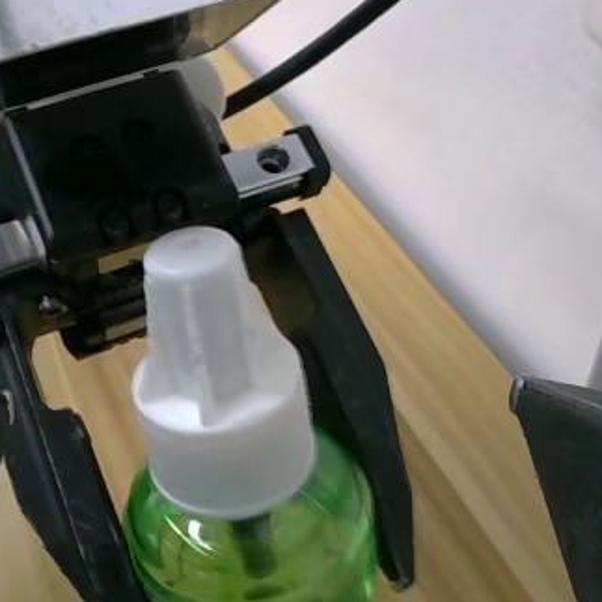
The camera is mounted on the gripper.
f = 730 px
With respect to the picture, does the tiny white dome cap @ column 217, row 383 head down or up to reach the bottle? Down.
Is the tiny white dome cap @ column 217, row 383 under 3.5 cm wide? Yep.
